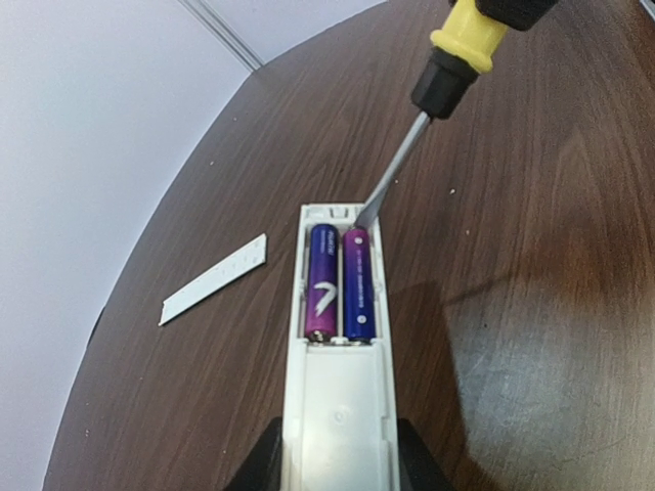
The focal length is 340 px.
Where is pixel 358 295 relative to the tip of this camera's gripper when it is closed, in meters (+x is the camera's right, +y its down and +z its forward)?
(0.006, -0.041, 0.011)

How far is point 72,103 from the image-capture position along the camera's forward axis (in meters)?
0.451

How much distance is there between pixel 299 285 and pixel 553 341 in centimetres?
9.8

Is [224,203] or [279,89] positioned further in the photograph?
[279,89]

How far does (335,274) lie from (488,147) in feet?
0.435

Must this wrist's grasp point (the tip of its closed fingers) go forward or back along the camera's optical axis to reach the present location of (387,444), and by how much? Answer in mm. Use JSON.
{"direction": "back", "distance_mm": 18}

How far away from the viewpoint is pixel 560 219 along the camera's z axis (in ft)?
0.438

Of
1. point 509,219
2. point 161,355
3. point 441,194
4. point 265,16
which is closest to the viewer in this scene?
point 509,219

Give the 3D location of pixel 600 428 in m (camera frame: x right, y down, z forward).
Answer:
(0.092, 0.060, 0.085)

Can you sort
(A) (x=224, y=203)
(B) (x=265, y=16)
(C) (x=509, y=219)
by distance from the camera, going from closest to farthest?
(C) (x=509, y=219) < (A) (x=224, y=203) < (B) (x=265, y=16)

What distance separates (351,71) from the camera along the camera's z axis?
0.358 meters

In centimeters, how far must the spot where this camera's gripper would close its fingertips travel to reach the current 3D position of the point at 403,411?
5.2

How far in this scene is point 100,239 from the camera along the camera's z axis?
0.509m

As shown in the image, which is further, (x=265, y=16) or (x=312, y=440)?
(x=265, y=16)

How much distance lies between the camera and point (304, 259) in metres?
0.116

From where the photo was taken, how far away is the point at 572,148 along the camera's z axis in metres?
0.144

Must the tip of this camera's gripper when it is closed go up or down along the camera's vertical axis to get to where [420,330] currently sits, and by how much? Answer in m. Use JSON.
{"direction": "up", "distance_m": 0.019}

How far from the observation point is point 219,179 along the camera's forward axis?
417mm

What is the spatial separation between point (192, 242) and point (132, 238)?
0.284 meters

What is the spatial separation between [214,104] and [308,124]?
443 mm

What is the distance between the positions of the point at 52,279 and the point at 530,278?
2.122ft

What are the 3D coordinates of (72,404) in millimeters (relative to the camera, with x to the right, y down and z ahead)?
(-418, 235, 399)

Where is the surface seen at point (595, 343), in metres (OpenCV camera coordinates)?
(0.097, 0.032, 0.101)

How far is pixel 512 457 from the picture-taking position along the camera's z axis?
0.324 feet

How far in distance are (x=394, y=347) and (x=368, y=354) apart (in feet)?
0.220

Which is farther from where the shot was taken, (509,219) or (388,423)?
(509,219)

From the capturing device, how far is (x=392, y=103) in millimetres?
265
